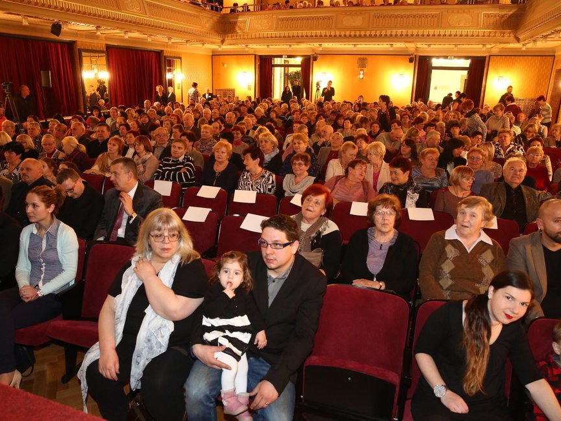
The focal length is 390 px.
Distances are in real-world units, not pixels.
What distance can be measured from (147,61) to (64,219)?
13.6 meters

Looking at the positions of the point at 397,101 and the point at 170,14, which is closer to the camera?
the point at 170,14

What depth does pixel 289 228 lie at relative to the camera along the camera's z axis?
208 centimetres

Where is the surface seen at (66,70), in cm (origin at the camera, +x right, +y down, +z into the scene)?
(-667, -435, 1200)

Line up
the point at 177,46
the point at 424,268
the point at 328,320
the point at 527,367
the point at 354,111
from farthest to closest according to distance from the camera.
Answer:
1. the point at 177,46
2. the point at 354,111
3. the point at 424,268
4. the point at 328,320
5. the point at 527,367

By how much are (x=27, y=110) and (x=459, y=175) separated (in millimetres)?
10833

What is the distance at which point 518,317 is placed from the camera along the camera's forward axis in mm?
1779

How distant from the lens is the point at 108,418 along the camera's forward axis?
2070mm

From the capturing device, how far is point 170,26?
41.0 feet

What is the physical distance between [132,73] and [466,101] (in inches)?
455

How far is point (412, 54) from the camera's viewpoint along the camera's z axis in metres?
16.6

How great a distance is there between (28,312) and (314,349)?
6.02ft

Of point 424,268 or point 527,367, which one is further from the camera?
point 424,268

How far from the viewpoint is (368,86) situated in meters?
17.7

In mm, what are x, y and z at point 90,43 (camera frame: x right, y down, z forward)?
(-6209, -5456, 12632)

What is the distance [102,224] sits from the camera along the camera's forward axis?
3608 millimetres

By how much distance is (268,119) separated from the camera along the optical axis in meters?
9.96

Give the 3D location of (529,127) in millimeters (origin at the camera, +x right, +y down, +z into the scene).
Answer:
(4494, -1501, 7197)

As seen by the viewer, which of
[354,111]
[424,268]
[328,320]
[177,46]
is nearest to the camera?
[328,320]

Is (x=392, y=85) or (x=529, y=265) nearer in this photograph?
(x=529, y=265)

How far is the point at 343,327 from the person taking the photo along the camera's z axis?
2229 millimetres

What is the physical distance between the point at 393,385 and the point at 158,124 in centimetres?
787

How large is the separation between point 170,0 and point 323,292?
13225 mm
